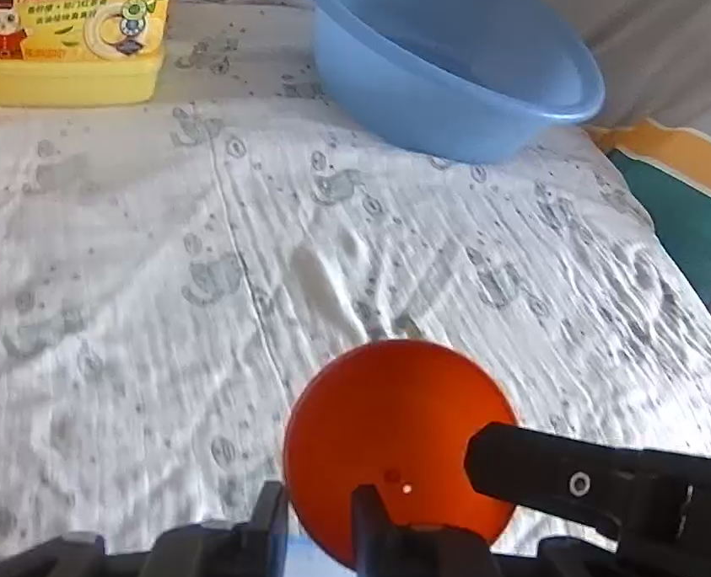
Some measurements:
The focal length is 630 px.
Give me the range from the camera to the surface at [185, 98]. Measure in meters. Roughly is fine.
=> Approximately 0.46m.
I need the actual distance from the surface at [276, 164] to the surface at [708, 76], not the on-screen one. Measure in meters. Roughly is fine.
=> Approximately 0.51m.
Am I right that the surface at [276, 164] is closer to the camera than the surface at [169, 552], or not?
=> No.
Determine whether the surface at [388, 429] is positioned at a distance of less than 0.2m from the camera.
=> Yes.
